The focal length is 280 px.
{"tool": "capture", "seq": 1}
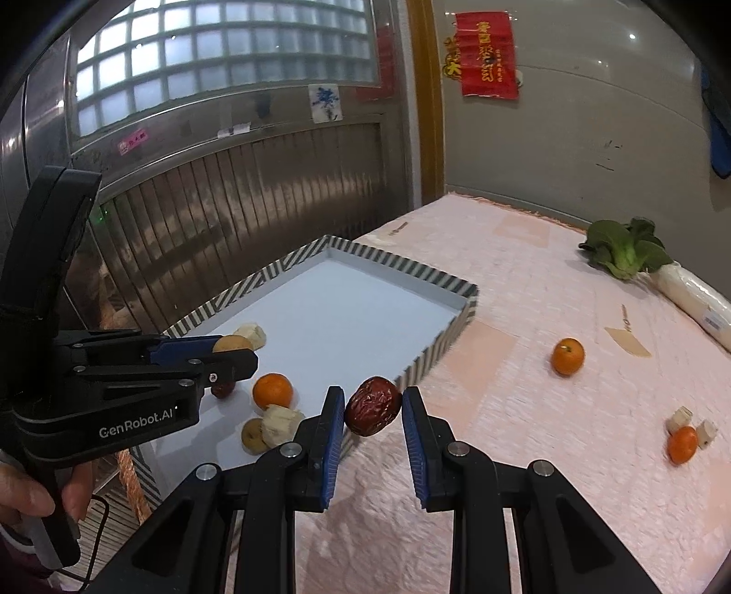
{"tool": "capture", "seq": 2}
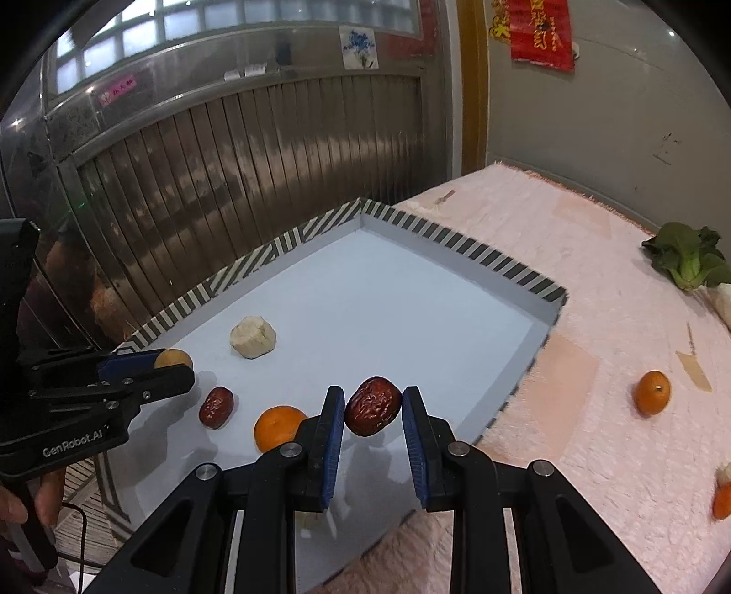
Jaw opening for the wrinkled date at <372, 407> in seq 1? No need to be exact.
28 mm.
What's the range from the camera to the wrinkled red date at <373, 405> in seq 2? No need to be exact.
115 mm.
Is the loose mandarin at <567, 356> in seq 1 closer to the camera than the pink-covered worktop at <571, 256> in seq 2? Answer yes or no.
Yes.
